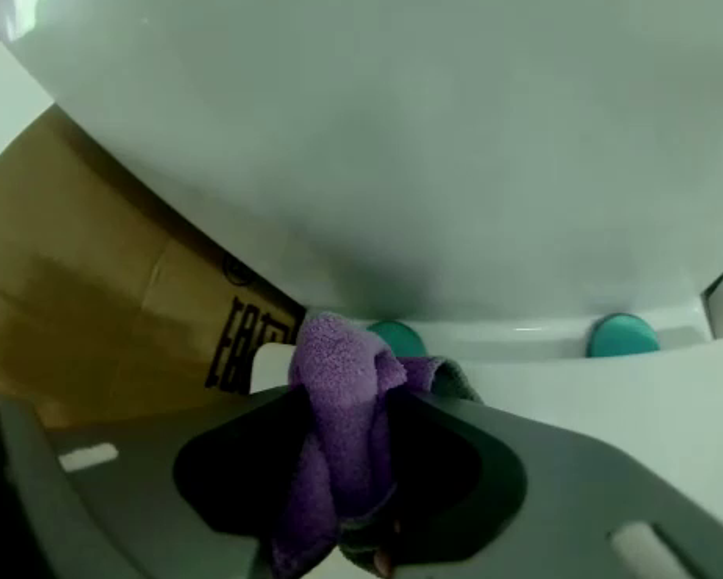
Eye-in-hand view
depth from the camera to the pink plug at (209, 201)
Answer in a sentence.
I can't spot any pink plug.
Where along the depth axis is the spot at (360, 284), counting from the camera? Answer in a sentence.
In camera coordinates, the spot at (360, 284) has a depth of 15.0 cm.
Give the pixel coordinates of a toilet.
(399, 85)
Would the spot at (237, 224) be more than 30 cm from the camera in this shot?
no
